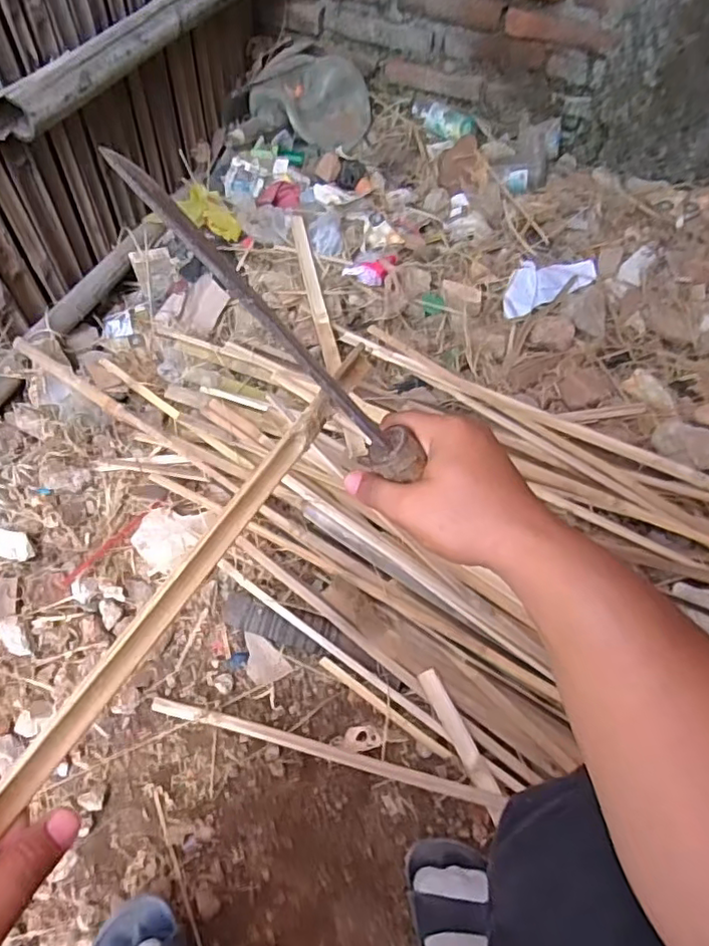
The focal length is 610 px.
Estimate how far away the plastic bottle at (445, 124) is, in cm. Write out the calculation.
Endpoints: (412, 105), (477, 134)
Actual size ~ 15.0 cm
Apparent size = sqrt((477 - 412)**2 + (134 - 105)**2) = 71 px
Depth = focal length * actual size / apparent size = 610 * 15.0 / 71 = 128.9 cm
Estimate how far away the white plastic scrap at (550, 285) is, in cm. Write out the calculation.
Endpoints: (502, 307), (594, 262)
Actual size ~ 18.0 cm
Apparent size = sqrt((594 - 502)**2 + (307 - 262)**2) = 102 px
Depth = focal length * actual size / apparent size = 610 * 18.0 / 102 = 107.6 cm
